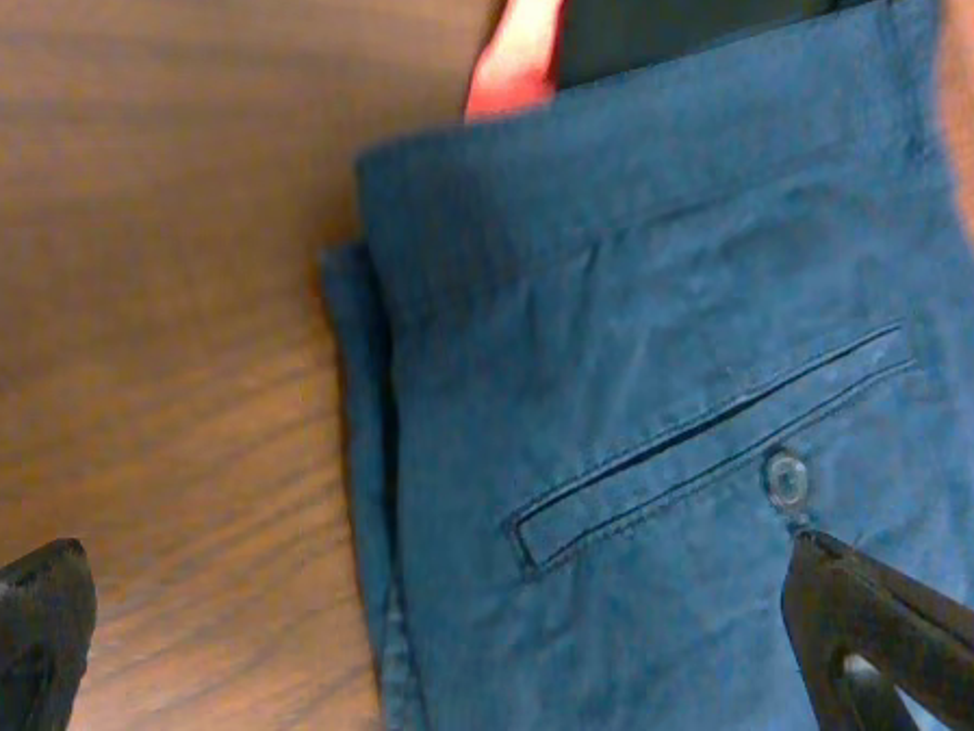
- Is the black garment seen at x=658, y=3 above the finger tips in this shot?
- Yes.
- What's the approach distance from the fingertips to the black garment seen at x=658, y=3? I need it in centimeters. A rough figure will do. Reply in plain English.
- The gripper's remaining advance to be level with the black garment seen at x=658, y=3 is 15 cm.
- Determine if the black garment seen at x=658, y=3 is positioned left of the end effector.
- No
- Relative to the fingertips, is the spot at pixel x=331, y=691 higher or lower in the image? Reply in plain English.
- The spot at pixel x=331, y=691 is lower in the image.
